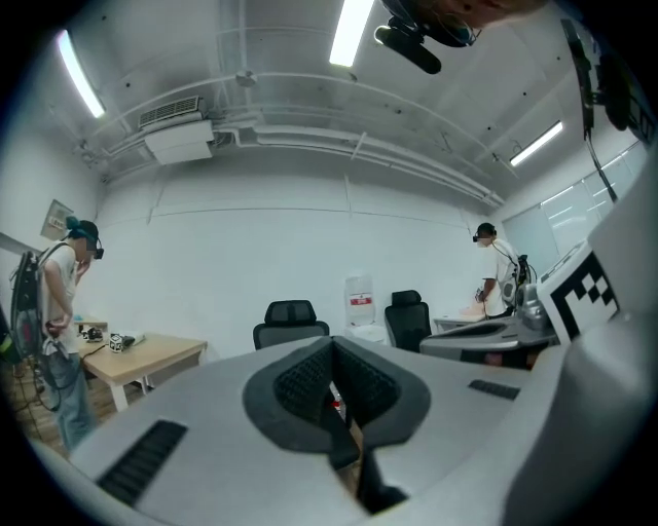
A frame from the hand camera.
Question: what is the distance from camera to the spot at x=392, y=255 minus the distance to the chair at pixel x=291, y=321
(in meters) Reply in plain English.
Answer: The spot at x=392, y=255 is 0.72 meters farther back.

